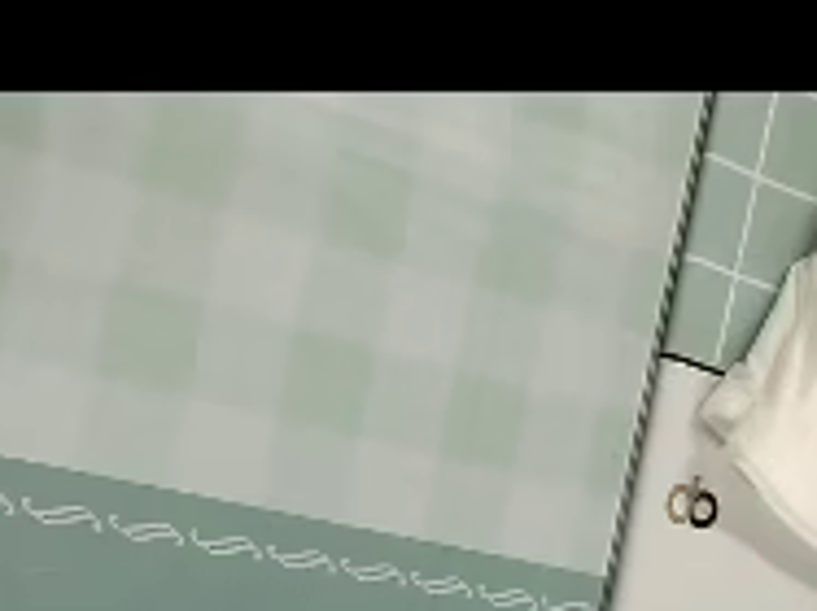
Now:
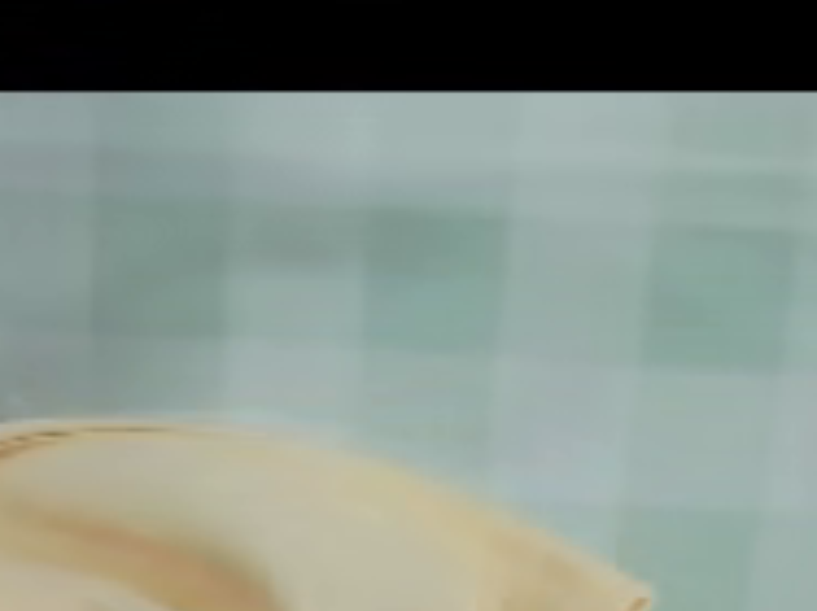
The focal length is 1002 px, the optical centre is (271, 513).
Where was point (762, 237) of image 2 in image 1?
[393, 173]
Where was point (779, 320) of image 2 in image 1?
[399, 228]
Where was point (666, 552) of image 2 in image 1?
[323, 366]
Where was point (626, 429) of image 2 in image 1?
[306, 280]
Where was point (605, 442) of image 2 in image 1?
[292, 286]
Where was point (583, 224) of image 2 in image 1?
[292, 138]
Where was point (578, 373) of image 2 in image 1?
[281, 236]
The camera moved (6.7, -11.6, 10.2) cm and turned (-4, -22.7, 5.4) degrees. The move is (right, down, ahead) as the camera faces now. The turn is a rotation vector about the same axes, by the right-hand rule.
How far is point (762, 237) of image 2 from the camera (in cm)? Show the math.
In image 1: (393, 173)
Lens distortion: small
Corrected for the turn = (393, 173) rotated by (4, 22.7, -5.4) degrees = (807, 7)
Shift in y = 7 − 237 = -230 px
Pixels from centre = 7 − 513 = -506 px
Depth = (focal length × move down − pixels from centre × move ahead) ÷ shift = (1002 × (-11.6) − (-506) × 10.2) ÷ (-230) = (-11623.2 − (-5161.2)) ÷ (-230) = -6462 ÷ (-230) = 28.1 cm
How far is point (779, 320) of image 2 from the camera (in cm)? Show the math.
In image 1: (399, 228)
Lens distortion: small
Corrected for the turn = (399, 228) rotated by (4, 22.7, -5.4) degrees = (820, 70)
Shift in y = 70 − 320 = -250 px
Pixels from centre = 70 − 513 = -443 px
Depth = (focal length × move down − pixels from centre × move ahead) ÷ shift = (1002 × (-11.6) − (-443) × 10.2) ÷ (-250) = (-11623.2 − (-4518.6)) ÷ (-250) = -7104.6 ÷ (-250) = 28.4 cm
